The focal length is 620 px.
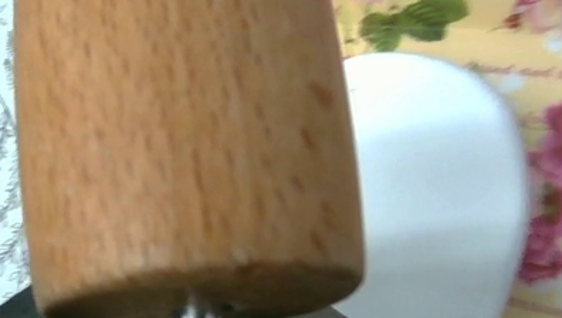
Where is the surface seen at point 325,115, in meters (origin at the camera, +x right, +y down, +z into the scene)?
(0.005, -0.005, 0.069)

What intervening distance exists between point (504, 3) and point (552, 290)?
0.095 m

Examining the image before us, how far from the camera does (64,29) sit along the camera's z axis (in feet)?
0.209

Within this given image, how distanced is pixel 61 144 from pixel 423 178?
0.521ft

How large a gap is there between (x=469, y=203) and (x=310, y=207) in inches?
5.72

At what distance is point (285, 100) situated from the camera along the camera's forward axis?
66 mm

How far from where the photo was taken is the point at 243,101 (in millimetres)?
63

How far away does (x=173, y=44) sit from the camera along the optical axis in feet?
0.204

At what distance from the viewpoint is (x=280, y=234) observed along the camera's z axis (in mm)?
61

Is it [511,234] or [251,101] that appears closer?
[251,101]

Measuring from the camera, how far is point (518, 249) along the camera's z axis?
0.630 ft

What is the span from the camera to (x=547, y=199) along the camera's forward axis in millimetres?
198

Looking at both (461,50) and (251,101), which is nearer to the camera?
(251,101)

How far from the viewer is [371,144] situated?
0.212m

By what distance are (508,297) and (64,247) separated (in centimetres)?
15.8

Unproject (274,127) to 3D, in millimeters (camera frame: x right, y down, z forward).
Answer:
(-1, -3, 64)

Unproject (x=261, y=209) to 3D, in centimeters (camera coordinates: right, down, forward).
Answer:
(-0.2, 0.5, 6.1)

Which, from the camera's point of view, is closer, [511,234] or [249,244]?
[249,244]

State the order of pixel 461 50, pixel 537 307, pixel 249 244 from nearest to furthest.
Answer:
1. pixel 249 244
2. pixel 537 307
3. pixel 461 50

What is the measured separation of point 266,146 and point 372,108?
0.157 meters

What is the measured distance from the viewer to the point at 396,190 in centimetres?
20.6

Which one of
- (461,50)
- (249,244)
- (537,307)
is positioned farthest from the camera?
(461,50)

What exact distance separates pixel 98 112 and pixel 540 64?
18.6 cm
